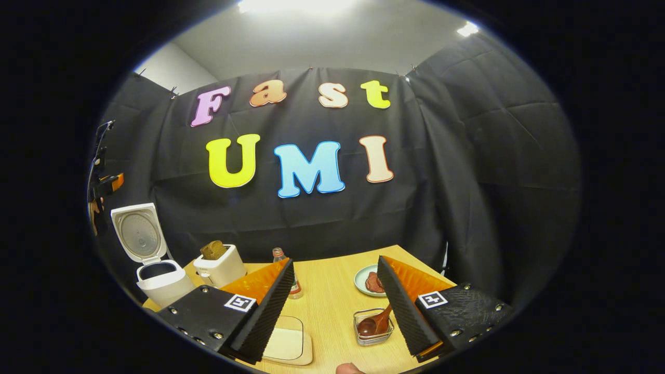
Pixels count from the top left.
**Question:** Tell me the distance from the camera to pixel 404,258. I need it in centimeters.
**Answer:** 63.8

**Question:** Let me check the distance from pixel 461,228 to pixel 359,95. I need it in centimeters.
**Answer:** 109.2

**Question:** the depth at pixel 390,167 (centimeters)?
**Answer:** 94.0

**Question:** Give the 3D distance separating pixel 293,258 and pixel 404,258. I need it in centimeters.
**Answer:** 58.6

**Question:** So how far away from us is pixel 461,228 in this picture (centimeters)?
**Answer:** 68.4

**Question:** Pixel 228,126 and pixel 359,95: which of them is farther from the lens?
**Answer:** pixel 359,95

**Question:** How far is pixel 293,258 from me, looking through this camera (centimeters)?
**Answer:** 85.6

**Question:** How far into the scene is pixel 330,138, counting from the camera (centimeters)?
**Answer:** 89.8

